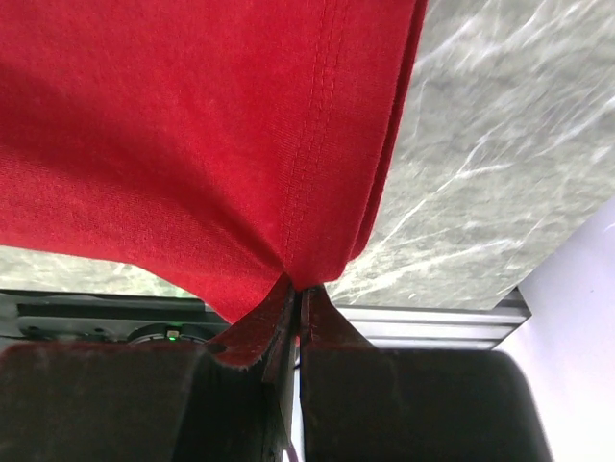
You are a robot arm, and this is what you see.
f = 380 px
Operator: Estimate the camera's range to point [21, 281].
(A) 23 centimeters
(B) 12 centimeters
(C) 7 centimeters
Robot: (A)
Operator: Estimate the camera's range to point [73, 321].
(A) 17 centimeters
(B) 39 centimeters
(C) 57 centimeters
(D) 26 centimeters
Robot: (D)
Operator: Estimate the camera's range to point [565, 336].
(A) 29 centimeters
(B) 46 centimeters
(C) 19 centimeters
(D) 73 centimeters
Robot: (A)
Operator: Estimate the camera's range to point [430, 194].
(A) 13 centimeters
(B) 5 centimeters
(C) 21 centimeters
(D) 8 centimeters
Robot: (C)
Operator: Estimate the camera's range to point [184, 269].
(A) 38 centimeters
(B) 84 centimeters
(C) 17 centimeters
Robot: (C)
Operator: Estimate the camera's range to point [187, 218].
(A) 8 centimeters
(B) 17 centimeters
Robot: (B)
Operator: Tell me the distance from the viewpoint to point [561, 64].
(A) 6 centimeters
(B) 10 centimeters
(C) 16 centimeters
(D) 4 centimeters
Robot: (C)
